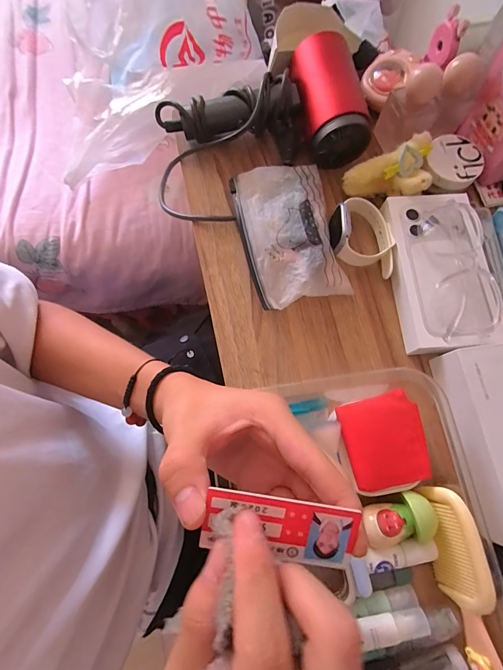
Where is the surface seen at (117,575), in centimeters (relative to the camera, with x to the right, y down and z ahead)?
(-11.1, 20.0, 28.3)

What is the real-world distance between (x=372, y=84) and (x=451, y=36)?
3.47 inches

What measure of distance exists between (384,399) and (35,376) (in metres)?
0.324

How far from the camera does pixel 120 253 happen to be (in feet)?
1.960

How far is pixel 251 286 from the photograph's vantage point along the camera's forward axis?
36.3cm

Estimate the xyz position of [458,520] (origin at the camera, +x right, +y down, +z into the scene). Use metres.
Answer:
(0.165, 0.148, 0.272)

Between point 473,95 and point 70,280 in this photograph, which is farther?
point 70,280

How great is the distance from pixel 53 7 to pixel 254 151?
0.707m

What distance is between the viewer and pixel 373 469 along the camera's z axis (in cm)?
28.2

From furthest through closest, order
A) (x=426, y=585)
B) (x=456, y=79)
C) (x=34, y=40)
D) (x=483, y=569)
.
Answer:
1. (x=34, y=40)
2. (x=456, y=79)
3. (x=426, y=585)
4. (x=483, y=569)

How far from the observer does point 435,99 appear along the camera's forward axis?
36.2 centimetres

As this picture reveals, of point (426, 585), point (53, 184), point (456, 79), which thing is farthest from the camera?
point (53, 184)

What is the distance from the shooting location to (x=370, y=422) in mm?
291

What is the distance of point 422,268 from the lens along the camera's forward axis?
34.8 centimetres

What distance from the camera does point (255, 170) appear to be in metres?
0.389

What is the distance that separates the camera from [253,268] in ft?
1.192

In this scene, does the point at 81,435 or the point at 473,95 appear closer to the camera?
the point at 81,435

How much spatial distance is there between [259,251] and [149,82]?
1.287 feet

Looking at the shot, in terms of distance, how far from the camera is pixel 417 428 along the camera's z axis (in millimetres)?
295

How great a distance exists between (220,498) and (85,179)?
587 mm

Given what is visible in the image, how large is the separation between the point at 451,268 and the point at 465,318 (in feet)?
0.172

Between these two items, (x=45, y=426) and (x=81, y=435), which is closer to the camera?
(x=45, y=426)

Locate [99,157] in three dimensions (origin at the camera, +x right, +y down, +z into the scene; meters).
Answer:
(-0.245, -0.286, 0.549)
